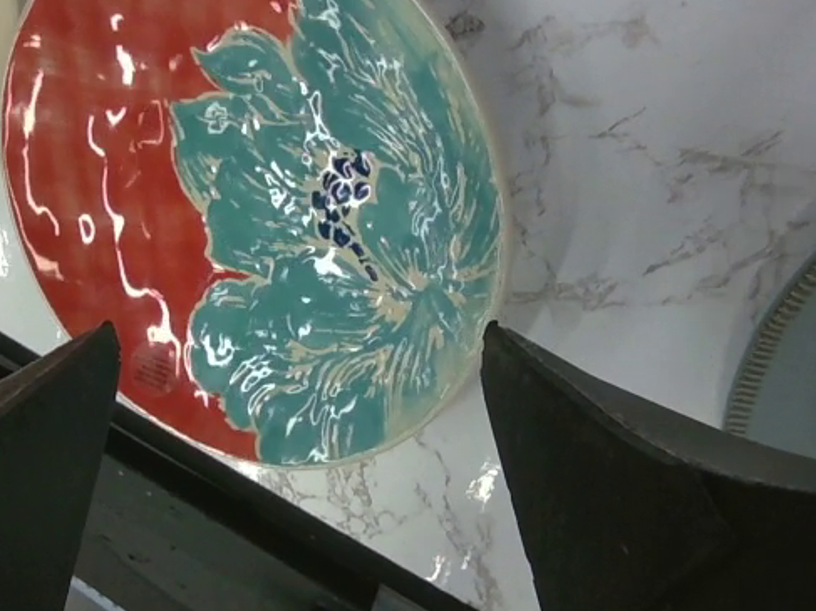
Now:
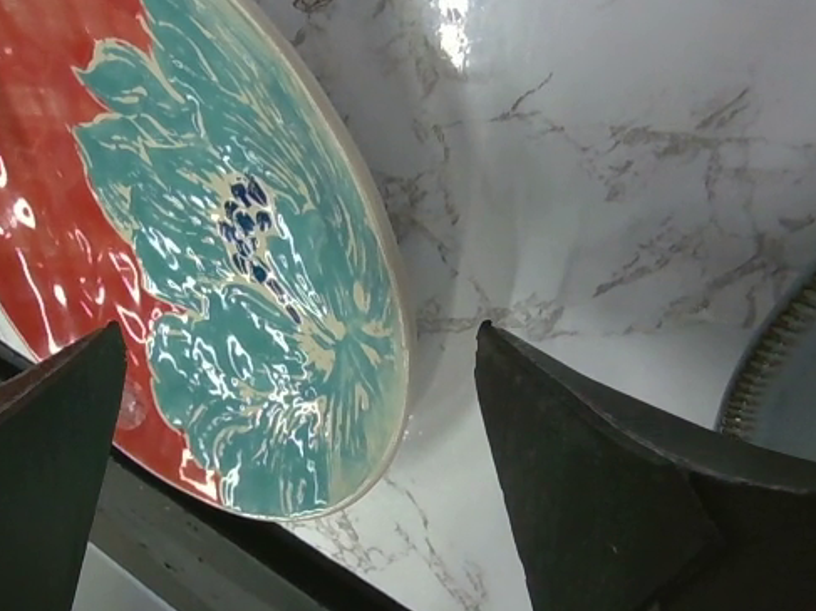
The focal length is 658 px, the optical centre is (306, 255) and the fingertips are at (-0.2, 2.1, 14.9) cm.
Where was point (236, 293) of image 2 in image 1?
[311, 258]
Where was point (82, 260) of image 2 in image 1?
[140, 227]
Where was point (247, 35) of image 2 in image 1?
[412, 29]
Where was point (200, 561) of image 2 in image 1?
[172, 549]
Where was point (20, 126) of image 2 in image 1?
[112, 97]
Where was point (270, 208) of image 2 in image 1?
[372, 179]
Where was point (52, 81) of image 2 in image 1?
[164, 59]
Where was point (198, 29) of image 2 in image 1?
[352, 24]
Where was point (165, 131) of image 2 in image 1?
[277, 110]
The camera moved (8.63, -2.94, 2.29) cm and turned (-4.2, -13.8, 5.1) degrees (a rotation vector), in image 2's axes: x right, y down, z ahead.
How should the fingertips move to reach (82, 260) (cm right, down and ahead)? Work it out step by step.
Same point in image 1: (140, 227)
Lens distortion: small
Corrected for the turn = (140, 227) rotated by (4.2, 13.8, -5.1) degrees = (297, 187)
Shift in x = 297 - 82 = 215 px
Pixels from centre = 297 - 306 = -9 px
Depth = (focal length * move right - pixels from centre * move ahead) / shift = (658 * 8.63 - (-9) * 2.29) / 215 = (5678.54 - (-20.61)) / 215 = 5699.15 / 215 = 26.5 cm
Right of the camera = (x - centre x) * depth / focal length = (82 - 306) * 26.5 / 658 = -9.0 cm
Down from the camera = (y - centre y) * depth / focal length = (260 - 255) * 26.5 / 658 = 0.2 cm
From the fingertips = (right, down, depth) - fingertips = (-9.0, 0.2, 26.5) - (-0.2, 2.1, 14.9) = (-8.8, -1.9, 11.6) cm
Is that point where the fingertips would close? no
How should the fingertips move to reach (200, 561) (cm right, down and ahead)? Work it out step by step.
Same point in image 1: (172, 549)
Lens distortion: small
Corrected for the turn = (172, 549) rotated by (4.2, 13.8, -5.1) degrees = (357, 492)
Shift in x = 357 - 200 = 157 px
Pixels from centre = 357 - 306 = 51 px
Depth = (focal length * move right - pixels from centre * move ahead) / shift = (658 * 8.63 - 51 * 2.29) / 157 = (5678.54 - 116.79) / 157 = 5561.75 / 157 = 35.4 cm
Right of the camera ~ -5.8 cm
Down from the camera ~ 16.6 cm
From the fingertips = (right, down, depth) - fingertips = (-5.8, 16.6, 35.4) - (-0.2, 2.1, 14.9) = (-5.6, 14.5, 20.5) cm
Is that point where the fingertips would close? no
